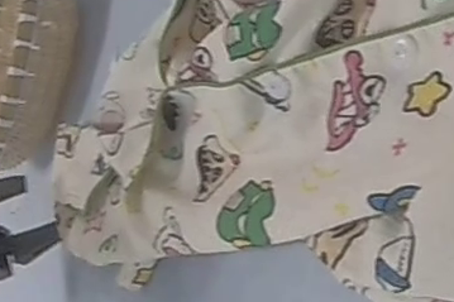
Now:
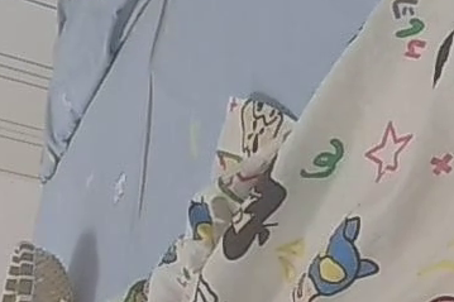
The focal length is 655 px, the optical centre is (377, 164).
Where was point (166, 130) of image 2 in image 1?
out of view
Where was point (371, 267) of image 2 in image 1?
out of view
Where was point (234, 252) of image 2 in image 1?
out of view
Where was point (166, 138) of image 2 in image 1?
out of view
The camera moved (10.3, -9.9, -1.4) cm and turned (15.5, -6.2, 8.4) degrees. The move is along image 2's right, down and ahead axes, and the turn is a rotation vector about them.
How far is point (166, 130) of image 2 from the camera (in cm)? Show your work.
Same point in image 1: out of view, so can't triangulate
Depth ≈ 59.6 cm
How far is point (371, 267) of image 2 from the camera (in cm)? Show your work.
Same point in image 1: out of view, so can't triangulate
Depth ≈ 25.5 cm
